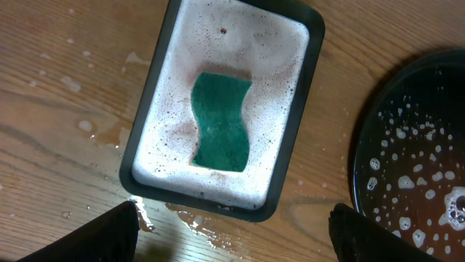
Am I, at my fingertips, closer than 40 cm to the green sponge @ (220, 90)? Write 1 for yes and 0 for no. 1
